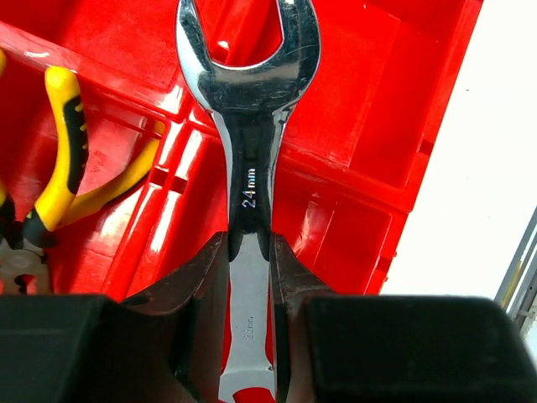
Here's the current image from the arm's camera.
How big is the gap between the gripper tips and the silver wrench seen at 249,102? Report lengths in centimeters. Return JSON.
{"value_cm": 7}
